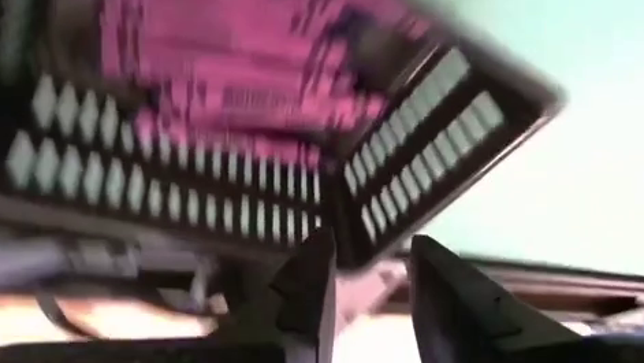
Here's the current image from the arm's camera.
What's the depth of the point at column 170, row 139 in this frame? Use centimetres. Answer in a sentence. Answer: The range from the camera to the point at column 170, row 139 is 15.3 cm.
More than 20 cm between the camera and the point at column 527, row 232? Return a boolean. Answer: true
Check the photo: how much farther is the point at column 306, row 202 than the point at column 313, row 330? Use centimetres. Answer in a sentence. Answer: Along the depth axis, the point at column 306, row 202 lies beyond the point at column 313, row 330 by 10.6 cm.
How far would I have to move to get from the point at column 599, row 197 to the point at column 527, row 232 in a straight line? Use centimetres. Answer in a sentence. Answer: As the crow flies, the point at column 599, row 197 to the point at column 527, row 232 is 4.8 cm.
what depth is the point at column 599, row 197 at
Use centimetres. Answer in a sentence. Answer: The distance from the camera to the point at column 599, row 197 is 26.8 cm.
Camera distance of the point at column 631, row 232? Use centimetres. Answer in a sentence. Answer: The point at column 631, row 232 has a depth from the camera of 31.0 cm.
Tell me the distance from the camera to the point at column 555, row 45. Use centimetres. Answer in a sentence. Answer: The scene depth at the point at column 555, row 45 is 17.0 cm.
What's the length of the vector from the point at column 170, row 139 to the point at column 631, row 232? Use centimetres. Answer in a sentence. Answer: As the crow flies, the point at column 170, row 139 to the point at column 631, row 232 is 31.5 cm.
